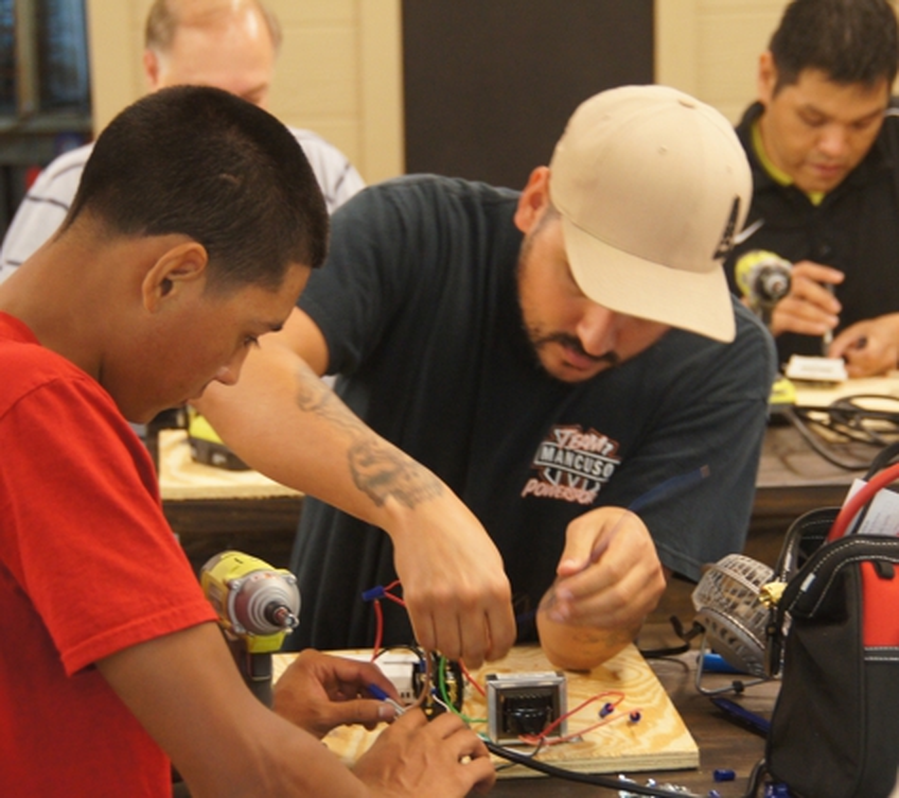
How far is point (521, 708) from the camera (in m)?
2.827
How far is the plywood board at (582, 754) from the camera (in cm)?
283.8
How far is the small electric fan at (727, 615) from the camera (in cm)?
282.3
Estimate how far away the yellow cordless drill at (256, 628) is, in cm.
269.0
